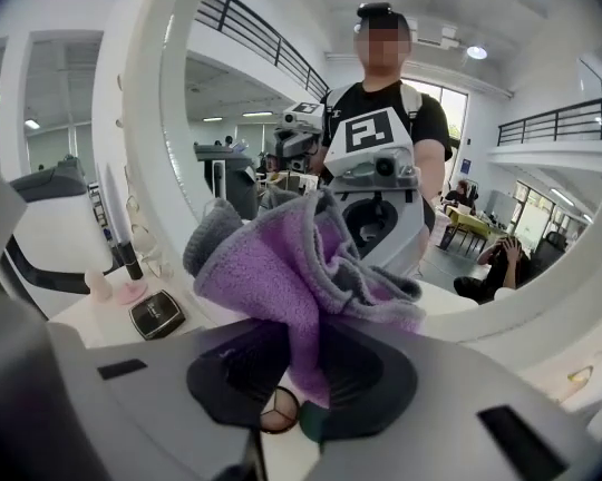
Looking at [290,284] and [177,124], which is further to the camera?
[177,124]

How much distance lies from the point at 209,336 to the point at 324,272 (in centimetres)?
6.9

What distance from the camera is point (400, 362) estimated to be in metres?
0.049

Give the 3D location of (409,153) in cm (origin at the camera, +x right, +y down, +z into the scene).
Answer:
(10.2, -8.1, 13.0)

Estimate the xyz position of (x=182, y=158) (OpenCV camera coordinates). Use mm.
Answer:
(-128, -86, 148)

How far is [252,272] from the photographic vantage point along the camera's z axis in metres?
0.090

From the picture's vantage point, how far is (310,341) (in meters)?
0.094

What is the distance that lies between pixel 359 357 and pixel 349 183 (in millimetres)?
158

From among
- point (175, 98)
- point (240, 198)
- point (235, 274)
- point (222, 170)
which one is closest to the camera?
point (235, 274)

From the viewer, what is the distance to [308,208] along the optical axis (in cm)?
9.6

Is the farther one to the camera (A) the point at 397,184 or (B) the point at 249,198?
(B) the point at 249,198

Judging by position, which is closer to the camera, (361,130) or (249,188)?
(361,130)

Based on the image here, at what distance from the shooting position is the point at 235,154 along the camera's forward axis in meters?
0.782

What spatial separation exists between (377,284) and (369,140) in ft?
0.460

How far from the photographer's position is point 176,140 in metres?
0.141

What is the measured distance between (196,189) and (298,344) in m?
0.172

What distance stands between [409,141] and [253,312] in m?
0.180

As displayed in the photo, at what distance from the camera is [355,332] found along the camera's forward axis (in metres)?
0.074

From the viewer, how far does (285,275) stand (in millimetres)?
96

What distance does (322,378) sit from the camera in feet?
0.317

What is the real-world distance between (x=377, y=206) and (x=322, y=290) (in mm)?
100

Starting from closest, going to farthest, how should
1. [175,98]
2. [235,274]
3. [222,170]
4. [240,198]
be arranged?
[235,274], [175,98], [222,170], [240,198]

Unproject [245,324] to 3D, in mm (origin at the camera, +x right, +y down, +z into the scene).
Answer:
(-29, 45, 83)
